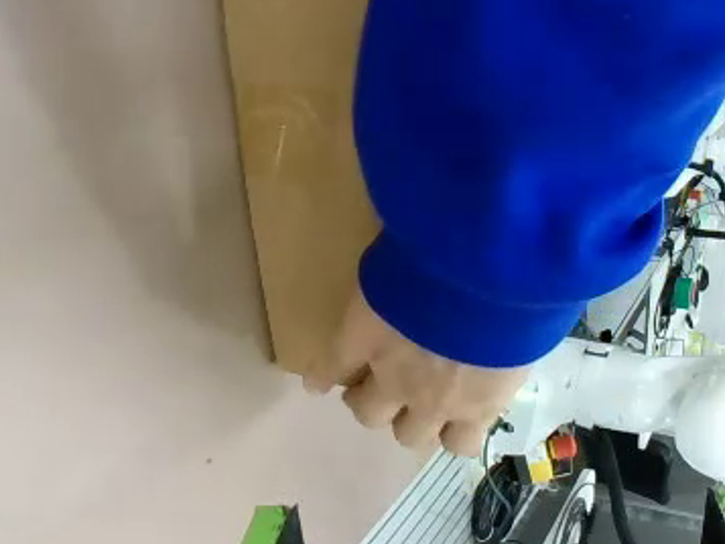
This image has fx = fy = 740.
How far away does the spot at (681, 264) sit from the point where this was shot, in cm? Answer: approx. 213.2 centimetres
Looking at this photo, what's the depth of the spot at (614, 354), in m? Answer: approx. 0.944 metres
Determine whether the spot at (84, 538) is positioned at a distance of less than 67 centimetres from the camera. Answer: yes
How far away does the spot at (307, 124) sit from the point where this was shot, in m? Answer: approx. 0.327 metres
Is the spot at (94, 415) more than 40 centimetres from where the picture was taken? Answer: no
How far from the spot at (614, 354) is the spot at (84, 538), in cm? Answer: approx. 79.1 centimetres
